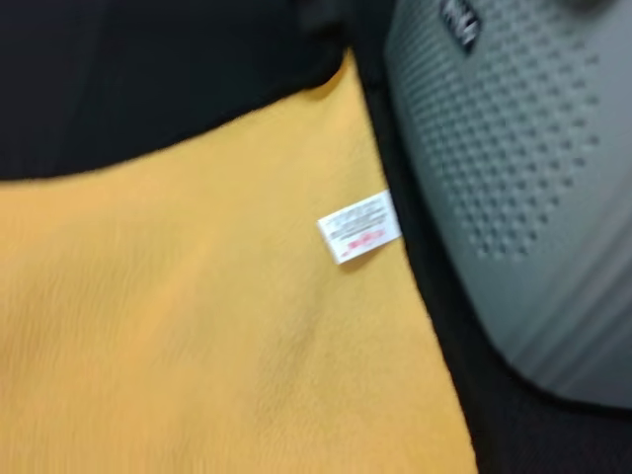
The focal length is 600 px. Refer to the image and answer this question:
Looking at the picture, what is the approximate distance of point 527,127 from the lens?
0.26m

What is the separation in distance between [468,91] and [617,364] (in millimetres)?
151

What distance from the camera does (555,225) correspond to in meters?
0.24

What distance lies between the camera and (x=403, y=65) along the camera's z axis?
389 millimetres

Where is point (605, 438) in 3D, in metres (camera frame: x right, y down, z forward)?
(0.118, 0.083, 0.251)

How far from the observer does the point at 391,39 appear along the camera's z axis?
0.41 metres

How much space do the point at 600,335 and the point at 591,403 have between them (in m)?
0.04

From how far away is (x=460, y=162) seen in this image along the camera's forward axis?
0.31m

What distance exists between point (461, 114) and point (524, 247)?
0.293ft

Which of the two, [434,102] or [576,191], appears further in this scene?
[434,102]

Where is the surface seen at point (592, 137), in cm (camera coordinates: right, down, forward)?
(10.1, -3.8, 22.6)

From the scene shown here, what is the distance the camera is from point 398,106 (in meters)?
0.39

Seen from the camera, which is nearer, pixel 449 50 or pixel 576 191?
pixel 576 191

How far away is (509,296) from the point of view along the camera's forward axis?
259 mm

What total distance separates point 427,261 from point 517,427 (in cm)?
9.6

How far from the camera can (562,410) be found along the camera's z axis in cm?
26.0

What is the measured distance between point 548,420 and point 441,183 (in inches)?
5.11

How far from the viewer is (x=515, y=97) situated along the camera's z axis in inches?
10.52

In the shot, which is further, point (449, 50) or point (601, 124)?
point (449, 50)

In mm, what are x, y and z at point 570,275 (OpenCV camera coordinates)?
(94, 14, 228)

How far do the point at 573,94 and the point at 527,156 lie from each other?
0.105ft
